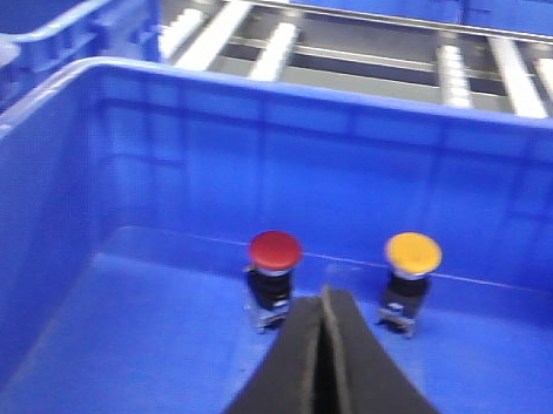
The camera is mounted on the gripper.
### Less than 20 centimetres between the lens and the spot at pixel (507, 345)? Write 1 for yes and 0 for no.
0

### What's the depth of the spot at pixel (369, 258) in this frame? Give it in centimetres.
51.2 centimetres.

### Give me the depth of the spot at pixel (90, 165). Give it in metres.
0.473 metres.

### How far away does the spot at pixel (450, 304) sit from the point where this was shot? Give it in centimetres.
48.4 centimetres.

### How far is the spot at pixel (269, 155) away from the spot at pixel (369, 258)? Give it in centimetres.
13.2 centimetres.

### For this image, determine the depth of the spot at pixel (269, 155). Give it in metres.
0.466 metres.

